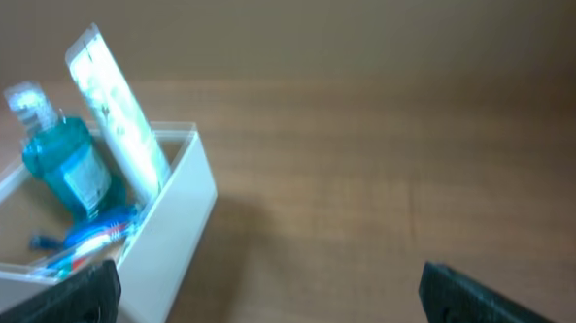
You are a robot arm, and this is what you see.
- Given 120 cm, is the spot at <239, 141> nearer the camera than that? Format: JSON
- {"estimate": true}
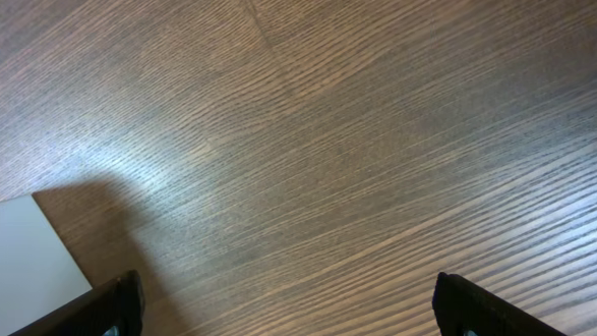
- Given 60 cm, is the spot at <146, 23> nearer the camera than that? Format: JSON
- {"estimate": true}
